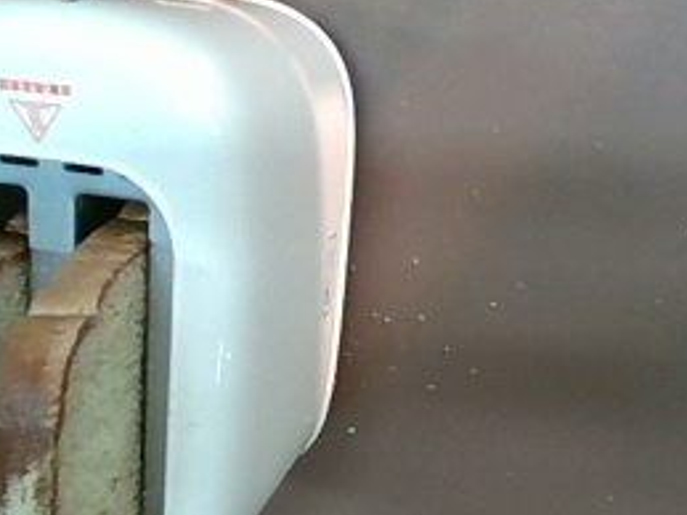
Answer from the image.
the spot at x=314, y=269 range from camera - 17.4 in
the spot at x=595, y=65 depth estimate - 18.2 in
viewer distance to the spot at x=226, y=489 - 15.2 in
viewer distance to the spot at x=348, y=513 - 21.7 in
